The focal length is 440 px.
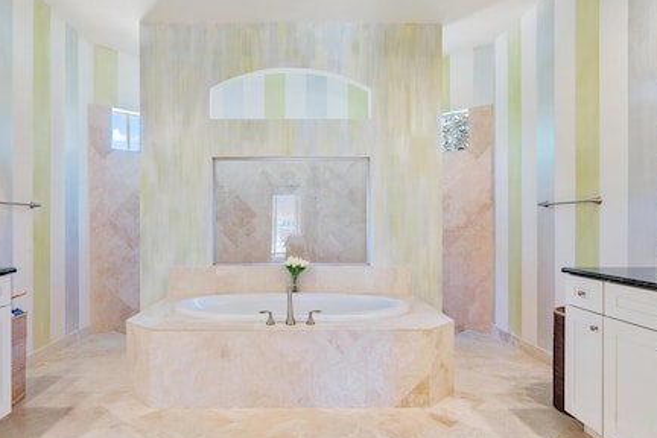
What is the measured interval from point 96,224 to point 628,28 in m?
4.27

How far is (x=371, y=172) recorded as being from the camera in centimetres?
366

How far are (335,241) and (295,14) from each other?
1.86 metres

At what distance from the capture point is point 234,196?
3.71 meters

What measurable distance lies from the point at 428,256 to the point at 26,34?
3.48 metres

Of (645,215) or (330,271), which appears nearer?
(645,215)

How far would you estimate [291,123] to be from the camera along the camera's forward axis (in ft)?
11.8

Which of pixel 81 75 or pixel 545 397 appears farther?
pixel 81 75

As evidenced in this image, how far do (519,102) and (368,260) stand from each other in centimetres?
181

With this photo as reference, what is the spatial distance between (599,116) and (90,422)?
3491 mm

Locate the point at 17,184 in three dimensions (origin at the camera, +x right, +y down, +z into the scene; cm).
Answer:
(-218, -24, 289)

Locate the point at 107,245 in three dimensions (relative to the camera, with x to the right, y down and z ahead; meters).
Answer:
(-2.13, 0.26, 4.04)

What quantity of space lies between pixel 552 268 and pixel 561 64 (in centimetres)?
145

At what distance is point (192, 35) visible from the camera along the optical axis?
351cm

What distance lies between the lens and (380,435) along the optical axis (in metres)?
2.24

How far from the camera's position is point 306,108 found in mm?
4288

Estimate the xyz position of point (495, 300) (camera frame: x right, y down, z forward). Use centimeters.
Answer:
(153, 76, 424)

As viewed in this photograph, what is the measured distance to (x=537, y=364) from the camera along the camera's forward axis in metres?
3.43

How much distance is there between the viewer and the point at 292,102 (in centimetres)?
428

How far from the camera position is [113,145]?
417 centimetres

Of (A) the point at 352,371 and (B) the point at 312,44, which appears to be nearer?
(A) the point at 352,371
